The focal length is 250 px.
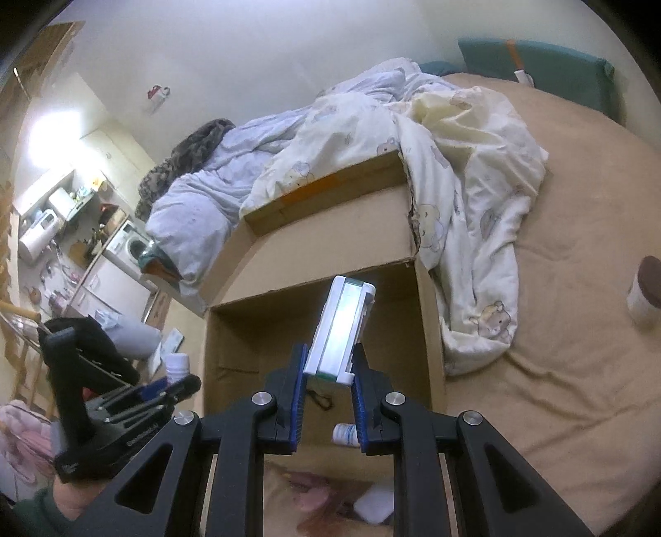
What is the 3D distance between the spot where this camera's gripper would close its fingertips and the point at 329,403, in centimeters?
21.1

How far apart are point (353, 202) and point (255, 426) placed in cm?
33.1

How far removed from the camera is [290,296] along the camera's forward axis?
281mm

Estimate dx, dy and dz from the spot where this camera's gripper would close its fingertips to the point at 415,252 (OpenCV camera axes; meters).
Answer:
(0.072, -0.065, 0.077)

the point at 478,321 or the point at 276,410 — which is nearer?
the point at 276,410

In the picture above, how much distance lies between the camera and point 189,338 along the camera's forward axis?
1.501 metres

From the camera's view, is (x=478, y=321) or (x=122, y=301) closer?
(x=478, y=321)

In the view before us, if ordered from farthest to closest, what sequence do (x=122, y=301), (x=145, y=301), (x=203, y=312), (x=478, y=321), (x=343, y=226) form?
(x=145, y=301) > (x=122, y=301) > (x=203, y=312) > (x=343, y=226) > (x=478, y=321)

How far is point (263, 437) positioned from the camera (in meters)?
0.065

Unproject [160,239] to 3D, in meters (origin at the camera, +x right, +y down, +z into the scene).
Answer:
(-0.418, -0.117, 0.526)

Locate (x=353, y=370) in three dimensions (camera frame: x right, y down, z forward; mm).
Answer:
(10, 33, 97)

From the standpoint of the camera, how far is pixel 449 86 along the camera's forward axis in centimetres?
46.7

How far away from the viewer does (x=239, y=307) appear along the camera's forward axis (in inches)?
12.63

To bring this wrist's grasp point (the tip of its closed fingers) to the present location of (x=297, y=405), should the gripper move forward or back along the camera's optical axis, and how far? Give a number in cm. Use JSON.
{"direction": "back", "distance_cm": 5.1}

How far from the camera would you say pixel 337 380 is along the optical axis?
0.091 meters

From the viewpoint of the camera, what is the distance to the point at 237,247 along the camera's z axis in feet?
1.341

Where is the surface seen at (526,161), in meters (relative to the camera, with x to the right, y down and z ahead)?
(0.323, -0.203, 0.283)

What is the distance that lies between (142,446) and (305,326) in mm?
273

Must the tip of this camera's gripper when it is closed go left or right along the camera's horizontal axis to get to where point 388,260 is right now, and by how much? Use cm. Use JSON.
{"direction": "right", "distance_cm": 5.0}

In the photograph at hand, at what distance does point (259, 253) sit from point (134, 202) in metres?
3.225

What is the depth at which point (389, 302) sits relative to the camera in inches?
12.02

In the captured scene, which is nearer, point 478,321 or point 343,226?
point 478,321

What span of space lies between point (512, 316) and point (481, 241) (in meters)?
0.117

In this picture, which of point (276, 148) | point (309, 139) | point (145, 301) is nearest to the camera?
point (309, 139)

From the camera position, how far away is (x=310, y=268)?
0.885 feet

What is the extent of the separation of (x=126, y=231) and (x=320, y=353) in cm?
325.8

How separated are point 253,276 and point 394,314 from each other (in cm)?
18.5
